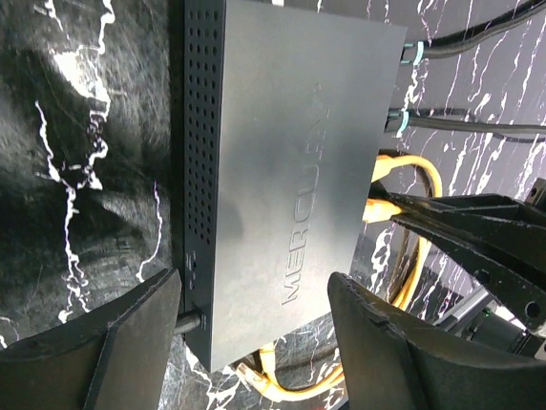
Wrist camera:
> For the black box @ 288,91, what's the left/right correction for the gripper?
right 13 millimetres
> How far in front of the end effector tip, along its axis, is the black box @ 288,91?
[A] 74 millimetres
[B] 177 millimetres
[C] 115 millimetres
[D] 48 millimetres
D
